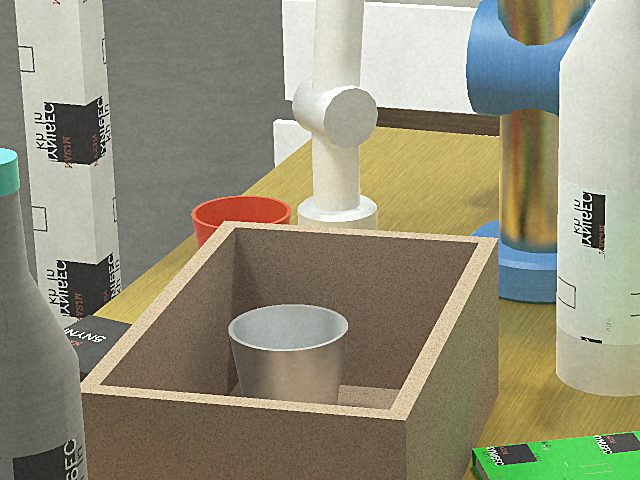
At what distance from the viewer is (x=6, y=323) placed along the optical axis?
1.037 m

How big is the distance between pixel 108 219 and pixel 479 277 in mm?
1752

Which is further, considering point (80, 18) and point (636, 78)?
point (80, 18)

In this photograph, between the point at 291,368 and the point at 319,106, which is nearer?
the point at 291,368

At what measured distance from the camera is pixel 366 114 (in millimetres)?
1704

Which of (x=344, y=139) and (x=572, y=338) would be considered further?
(x=344, y=139)

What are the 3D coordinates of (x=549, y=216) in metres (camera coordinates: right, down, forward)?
(0.182, -0.019, 1.613)

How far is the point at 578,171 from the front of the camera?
1407 mm

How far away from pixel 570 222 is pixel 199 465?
0.371 meters

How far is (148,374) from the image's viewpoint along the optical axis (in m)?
1.289

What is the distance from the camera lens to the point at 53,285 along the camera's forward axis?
3070mm

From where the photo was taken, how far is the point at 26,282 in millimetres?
1047

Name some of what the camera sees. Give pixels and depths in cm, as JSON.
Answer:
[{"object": "cup", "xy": [289, 366], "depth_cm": 134.5}]

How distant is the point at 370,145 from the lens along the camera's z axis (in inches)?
79.39

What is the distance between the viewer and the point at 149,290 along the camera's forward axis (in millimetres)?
1668

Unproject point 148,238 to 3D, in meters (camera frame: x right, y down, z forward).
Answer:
(-0.315, -0.003, 3.731)

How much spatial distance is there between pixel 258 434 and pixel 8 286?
20.3 centimetres

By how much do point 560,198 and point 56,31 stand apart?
1.604 m
